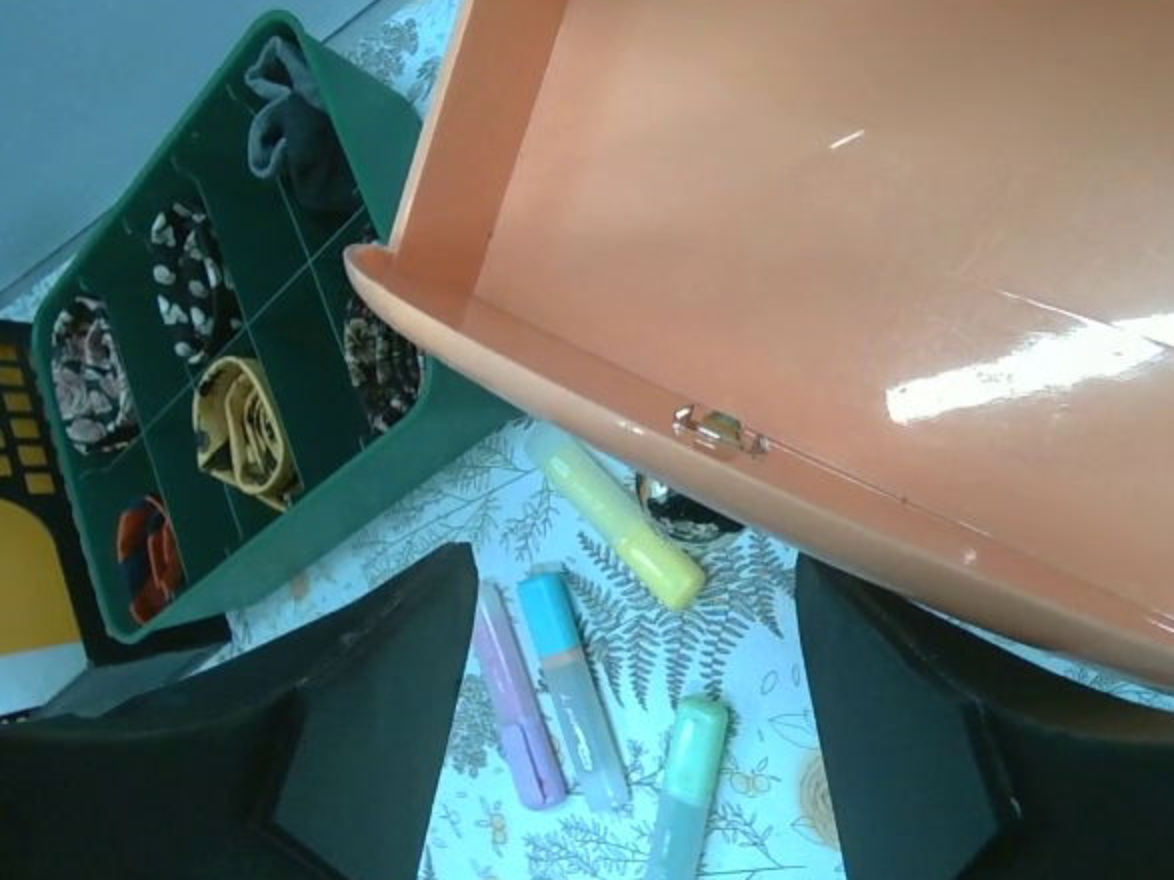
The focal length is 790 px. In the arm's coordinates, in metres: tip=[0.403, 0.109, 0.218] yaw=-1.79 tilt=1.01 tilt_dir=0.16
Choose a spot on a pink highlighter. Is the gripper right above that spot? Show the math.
Pink highlighter: pixel (523, 731)
Going straight down, the gripper lands at: (695, 552)
Offset right in the picture ≈ -0.179 m
Offset up in the picture ≈ -0.110 m
Picture right, in the arm's axes = (cos(yaw), sin(yaw)) = (cos(-1.79), sin(-1.79)) = (-0.217, -0.976)
Picture up, in the arm's axes = (-sin(yaw), cos(yaw)) = (0.976, -0.217)
Move = offset right × picture right + offset up × picture up = -0.179 × (-0.217, -0.976) + (-0.110) × (0.976, -0.217) = (-0.069, 0.199) m
Goal = tip + move = (0.403, 0.109) + (-0.069, 0.199) = (0.334, 0.308) m
Distance to move = √((-0.069)² + 0.199²) = 0.211 m
Lined up (within 0.02 m)? 0.211 ≥ 0.02, so no
